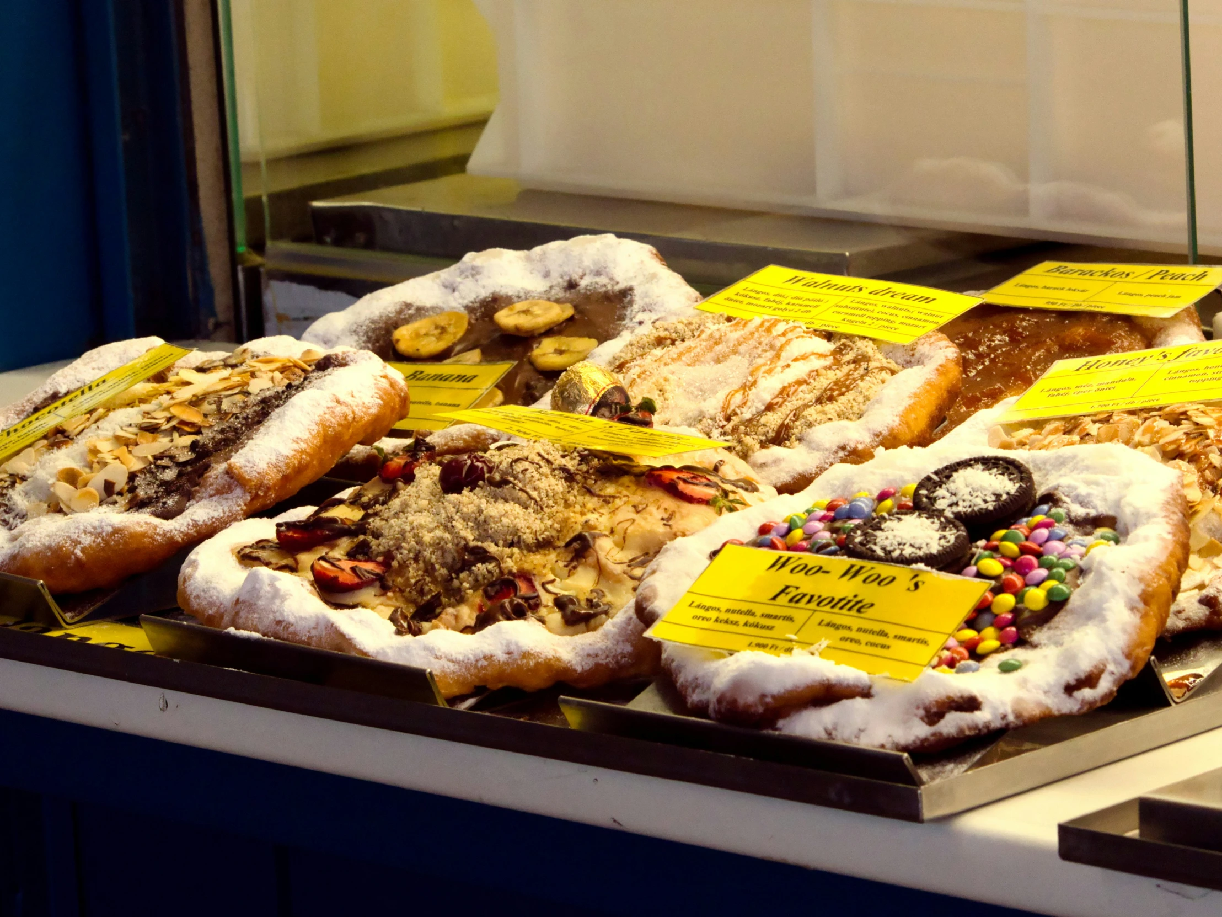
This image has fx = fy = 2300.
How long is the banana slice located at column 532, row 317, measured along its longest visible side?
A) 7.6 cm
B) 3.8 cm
B
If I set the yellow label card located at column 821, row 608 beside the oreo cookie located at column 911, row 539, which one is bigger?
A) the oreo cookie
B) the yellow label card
B
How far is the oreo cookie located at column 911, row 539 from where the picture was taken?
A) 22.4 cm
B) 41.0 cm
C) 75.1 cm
C
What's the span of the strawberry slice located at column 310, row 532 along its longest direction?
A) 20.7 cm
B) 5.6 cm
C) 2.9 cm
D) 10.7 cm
C
